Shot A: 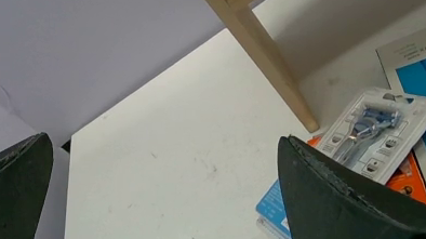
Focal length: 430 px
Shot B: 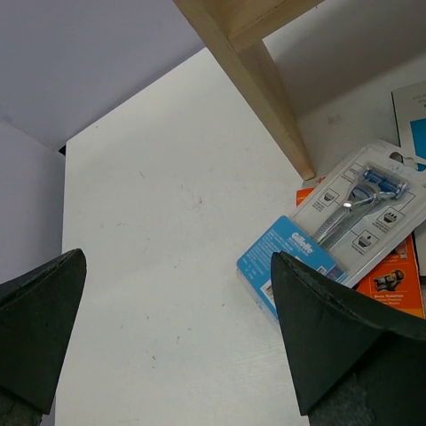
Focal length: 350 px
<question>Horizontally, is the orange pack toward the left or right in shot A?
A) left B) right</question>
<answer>B)</answer>
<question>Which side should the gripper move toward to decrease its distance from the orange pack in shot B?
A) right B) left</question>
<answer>A)</answer>
